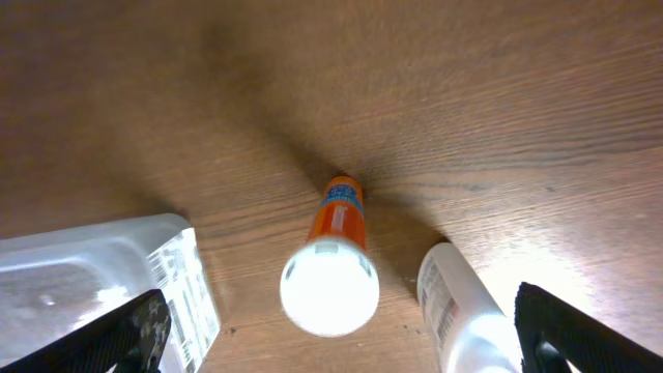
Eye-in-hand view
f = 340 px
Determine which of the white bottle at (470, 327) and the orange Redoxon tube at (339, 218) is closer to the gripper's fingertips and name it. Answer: The orange Redoxon tube.
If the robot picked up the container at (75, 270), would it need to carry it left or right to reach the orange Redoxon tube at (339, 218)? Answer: Right.
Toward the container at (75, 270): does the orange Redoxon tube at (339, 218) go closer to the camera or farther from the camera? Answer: Farther.
